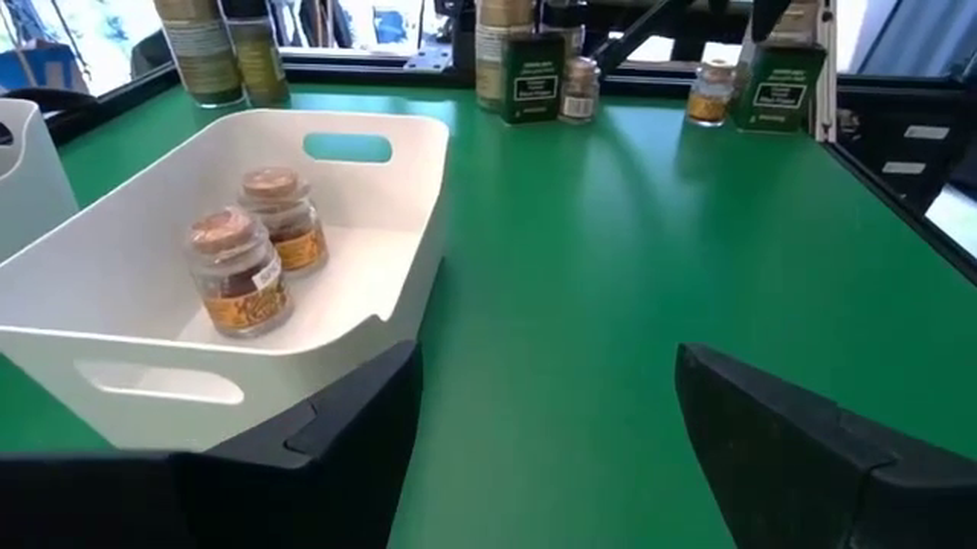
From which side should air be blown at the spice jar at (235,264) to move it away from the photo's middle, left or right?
Right.

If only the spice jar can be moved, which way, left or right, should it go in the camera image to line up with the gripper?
Right.

